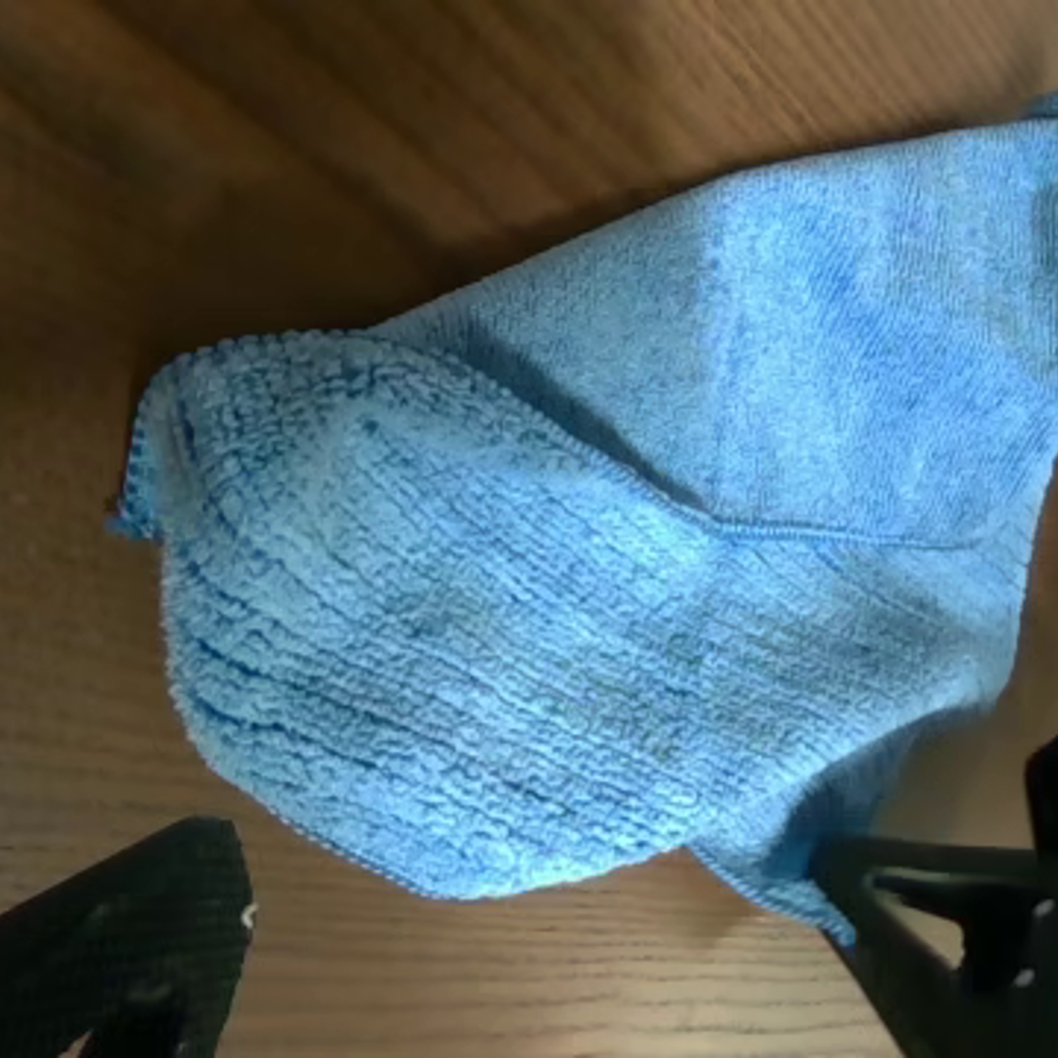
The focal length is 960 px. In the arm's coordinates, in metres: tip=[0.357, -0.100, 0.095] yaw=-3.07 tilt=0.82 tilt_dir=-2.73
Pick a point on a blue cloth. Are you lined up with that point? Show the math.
Blue cloth: pixel (592, 524)
Where the gripper would land if lowered vertically: (296, 660)
Gap right in the image ≈ 0.064 m
Gap up in the image ≈ 0.013 m
Image right, in the arm's axes = (cos(yaw), sin(yaw)) = (cos(-3.07), sin(-3.07)) = (-0.997, -0.072)
Image up, in the arm's axes = (-sin(yaw), cos(yaw)) = (0.072, -0.997)
Move = gap right × image right + gap up × image up = 0.064 × (-0.997, -0.072) + 0.013 × (0.072, -0.997) = (-0.063, -0.018) m
New position = tip + move = (0.357, -0.100) + (-0.063, -0.018) = (0.294, -0.118) m
Distance to move = √((-0.063)² + (-0.018)²) = 0.066 m
Lined up (within 0.02 m)? 0.066 ≥ 0.02, so no
